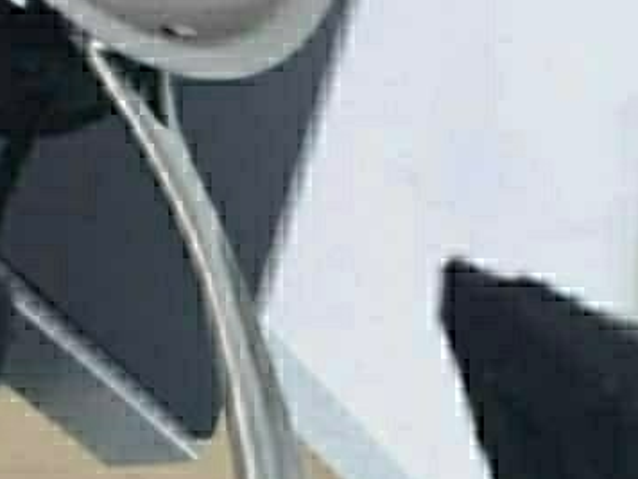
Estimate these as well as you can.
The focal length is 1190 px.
- point (146, 304) range from camera (cm): 38
- point (373, 149) range from camera (cm): 52
- point (253, 146) range from camera (cm): 44
